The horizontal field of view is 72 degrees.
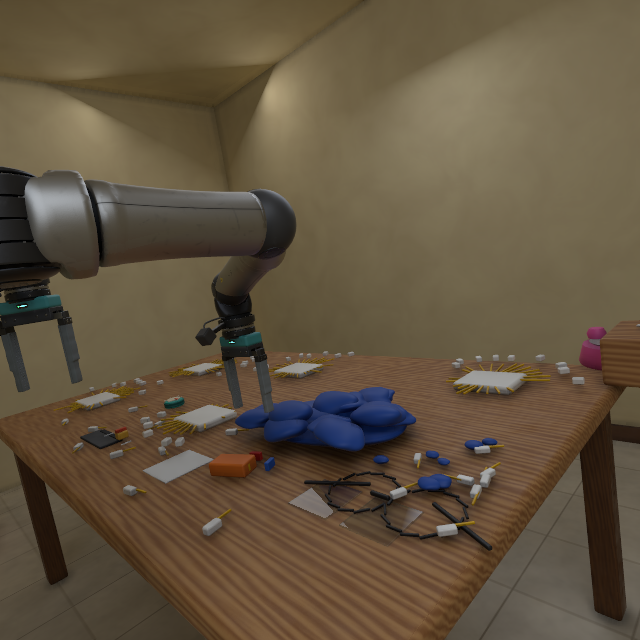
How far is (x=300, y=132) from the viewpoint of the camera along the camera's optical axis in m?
3.361

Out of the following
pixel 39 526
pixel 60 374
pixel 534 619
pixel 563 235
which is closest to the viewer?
pixel 534 619

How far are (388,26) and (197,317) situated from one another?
8.581 ft

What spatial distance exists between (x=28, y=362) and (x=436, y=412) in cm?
297.7

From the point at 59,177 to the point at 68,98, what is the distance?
357.4 centimetres

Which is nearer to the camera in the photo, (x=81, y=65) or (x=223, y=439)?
(x=223, y=439)

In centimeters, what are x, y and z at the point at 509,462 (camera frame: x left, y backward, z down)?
(-34.1, -79.1, 25.6)

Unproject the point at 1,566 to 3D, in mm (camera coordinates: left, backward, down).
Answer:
(1467, -2026, 1136)

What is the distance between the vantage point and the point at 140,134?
357.7 cm

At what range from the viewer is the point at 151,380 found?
206.1 cm

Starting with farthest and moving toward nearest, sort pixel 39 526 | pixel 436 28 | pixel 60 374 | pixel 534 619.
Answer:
pixel 60 374
pixel 436 28
pixel 39 526
pixel 534 619

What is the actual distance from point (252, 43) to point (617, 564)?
342.7 cm

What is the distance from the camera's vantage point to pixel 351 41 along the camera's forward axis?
113.49 inches

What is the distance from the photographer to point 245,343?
2.631ft

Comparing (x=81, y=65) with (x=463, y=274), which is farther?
(x=81, y=65)

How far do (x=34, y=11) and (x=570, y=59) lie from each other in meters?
2.757

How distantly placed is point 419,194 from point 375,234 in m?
0.429

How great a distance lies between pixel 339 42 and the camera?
2949 millimetres

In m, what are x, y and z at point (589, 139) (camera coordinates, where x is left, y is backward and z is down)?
(-1.275, -2.080, -0.854)

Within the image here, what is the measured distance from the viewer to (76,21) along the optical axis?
2.498 meters

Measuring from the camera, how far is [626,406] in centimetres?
219.7

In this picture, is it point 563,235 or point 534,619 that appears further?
point 563,235

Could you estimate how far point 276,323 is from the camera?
4051 mm
